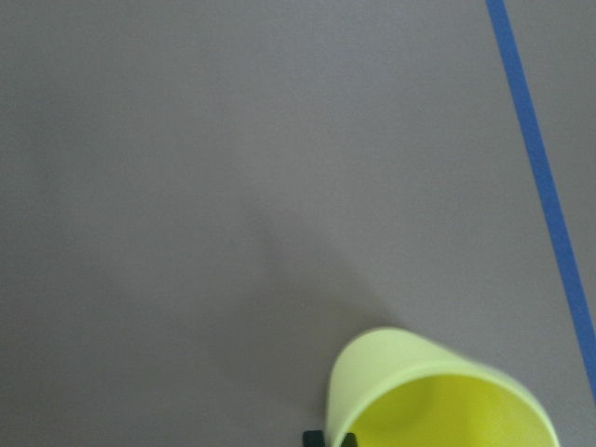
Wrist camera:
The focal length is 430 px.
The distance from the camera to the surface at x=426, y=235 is 22.2 cm.
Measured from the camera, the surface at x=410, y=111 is 22.4 cm away.
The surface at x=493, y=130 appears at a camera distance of 22.6 cm.
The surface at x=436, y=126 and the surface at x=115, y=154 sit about 16.4 cm from each other.
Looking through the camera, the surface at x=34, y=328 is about 21.1 cm away.
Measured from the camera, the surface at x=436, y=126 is 22.5 cm away.
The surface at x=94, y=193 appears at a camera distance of 21.5 cm.
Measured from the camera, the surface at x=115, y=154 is 21.6 cm away.
